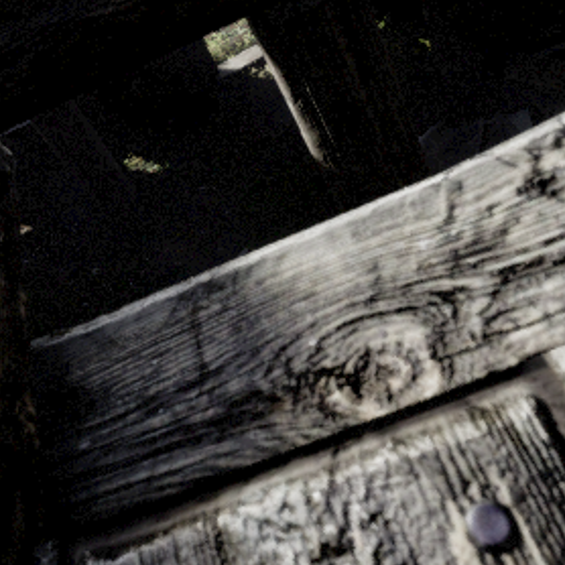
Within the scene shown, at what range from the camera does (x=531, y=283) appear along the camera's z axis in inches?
29.0

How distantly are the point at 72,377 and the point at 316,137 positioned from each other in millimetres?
2727

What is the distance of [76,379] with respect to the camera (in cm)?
86

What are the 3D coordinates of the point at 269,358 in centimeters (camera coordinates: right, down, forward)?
(-2, 8, 78)

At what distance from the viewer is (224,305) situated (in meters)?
0.85

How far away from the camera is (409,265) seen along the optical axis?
79 centimetres

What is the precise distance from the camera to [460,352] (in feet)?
2.36

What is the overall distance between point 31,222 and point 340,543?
1057cm

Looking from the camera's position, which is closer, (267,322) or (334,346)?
(334,346)

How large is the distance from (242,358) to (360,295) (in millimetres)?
157

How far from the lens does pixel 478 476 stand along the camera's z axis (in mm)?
601

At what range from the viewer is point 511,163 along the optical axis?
824 millimetres

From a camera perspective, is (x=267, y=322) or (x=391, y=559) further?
(x=267, y=322)

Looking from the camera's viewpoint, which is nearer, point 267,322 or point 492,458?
point 492,458

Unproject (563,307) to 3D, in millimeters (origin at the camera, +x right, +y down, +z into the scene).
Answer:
(274, 18, 713)

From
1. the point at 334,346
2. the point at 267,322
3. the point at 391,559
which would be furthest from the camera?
the point at 267,322

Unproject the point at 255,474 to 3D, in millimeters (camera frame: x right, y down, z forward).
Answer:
(-32, 178, 649)

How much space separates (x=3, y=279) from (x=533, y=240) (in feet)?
2.03

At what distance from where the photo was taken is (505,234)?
78 cm

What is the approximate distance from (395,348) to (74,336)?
1.47 feet

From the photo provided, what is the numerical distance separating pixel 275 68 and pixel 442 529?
9.12ft

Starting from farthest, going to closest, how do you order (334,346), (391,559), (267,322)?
(267,322) → (334,346) → (391,559)

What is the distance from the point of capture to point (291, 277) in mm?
840
